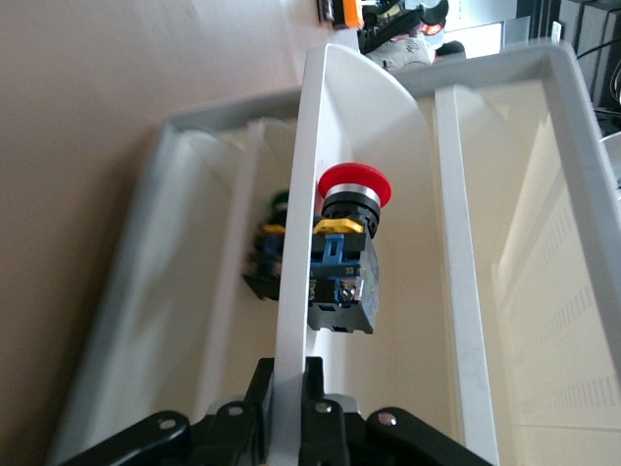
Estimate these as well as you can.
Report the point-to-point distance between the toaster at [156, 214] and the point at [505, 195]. not in frame
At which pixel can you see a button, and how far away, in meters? [344, 252], 0.170 m
